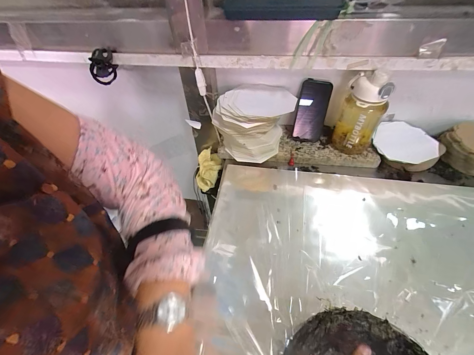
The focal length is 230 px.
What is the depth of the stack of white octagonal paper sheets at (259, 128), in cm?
58.4
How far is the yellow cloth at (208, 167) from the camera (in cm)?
67.9
